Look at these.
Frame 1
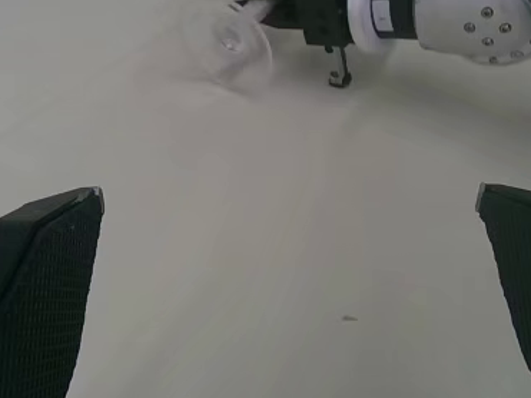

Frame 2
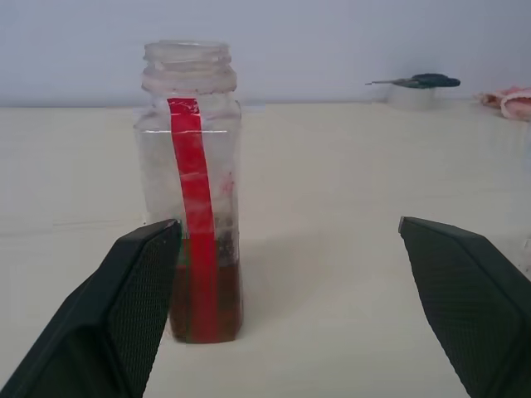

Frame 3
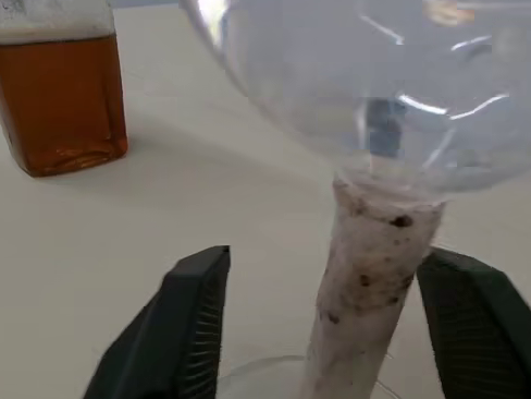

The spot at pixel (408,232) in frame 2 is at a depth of 9.9 centimeters.
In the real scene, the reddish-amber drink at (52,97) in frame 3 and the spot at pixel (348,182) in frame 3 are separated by 19.2 centimeters, point to point.
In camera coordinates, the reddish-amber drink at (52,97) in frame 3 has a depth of 21.5 centimeters.
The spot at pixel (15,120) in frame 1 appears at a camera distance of 34.2 centimeters.
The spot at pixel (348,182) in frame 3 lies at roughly 7.2 centimeters from the camera.
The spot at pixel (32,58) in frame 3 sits 20.6 centimeters from the camera.
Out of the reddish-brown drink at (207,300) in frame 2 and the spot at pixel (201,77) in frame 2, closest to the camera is the spot at pixel (201,77) in frame 2.
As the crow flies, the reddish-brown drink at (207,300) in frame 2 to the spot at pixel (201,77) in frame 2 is 10.7 centimeters.
